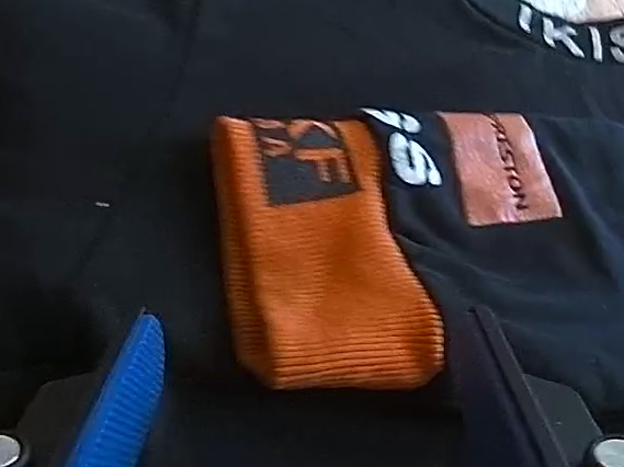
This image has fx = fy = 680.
- Before the grasp: does the orange cuff near column 321, row 273 fit within a 9.1 centimetres grip aperture?
- yes
